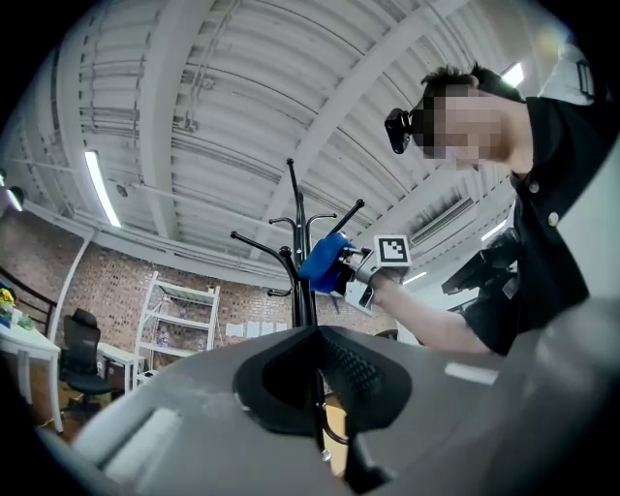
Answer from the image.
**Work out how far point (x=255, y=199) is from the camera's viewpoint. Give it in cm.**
~192 cm

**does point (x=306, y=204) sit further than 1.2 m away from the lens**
Yep

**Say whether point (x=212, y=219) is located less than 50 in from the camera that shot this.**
Nope

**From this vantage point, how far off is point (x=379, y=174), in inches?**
~69 in

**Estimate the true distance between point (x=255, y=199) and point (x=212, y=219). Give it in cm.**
~91 cm

